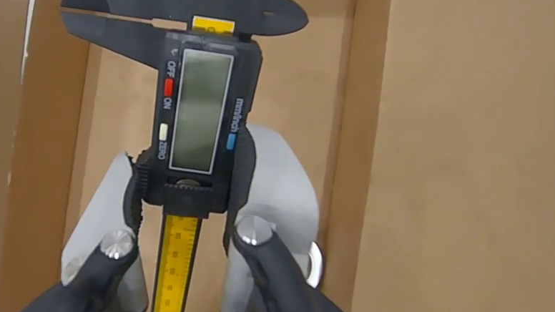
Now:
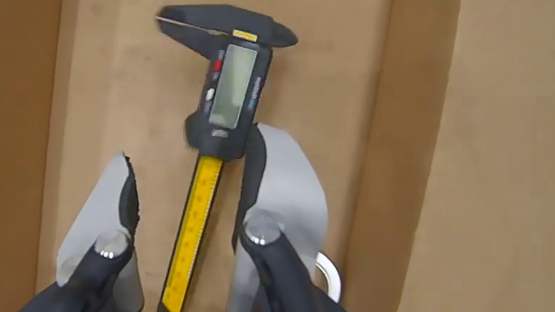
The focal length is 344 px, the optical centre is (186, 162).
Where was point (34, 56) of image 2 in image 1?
[60, 134]
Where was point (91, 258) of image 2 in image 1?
on the gripper
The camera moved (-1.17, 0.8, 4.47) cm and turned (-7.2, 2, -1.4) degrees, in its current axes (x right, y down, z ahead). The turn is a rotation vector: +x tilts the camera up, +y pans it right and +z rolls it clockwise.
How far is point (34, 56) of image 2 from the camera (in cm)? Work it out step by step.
In image 1: (60, 134)
Lens distortion: small
Without the rotation = (60, 134) rotated by (7.2, -2, 1.4) degrees = (45, 86)
Disparity in y = 86 - 56 = 30 px
Pixels from centre = 86 - 162 = -76 px
Depth = (focal length × move down - pixels from centre × move ahead) / disparity = (344 × 0.8 - (-76) × 4.47) / 30 = (275.2 - (-339.72)) / 30 = 614.92 / 30 = 20.5 cm
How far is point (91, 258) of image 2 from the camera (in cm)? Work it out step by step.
In image 1: it moves with the camera, so can't triangulate
Depth ≈ 8.4 cm
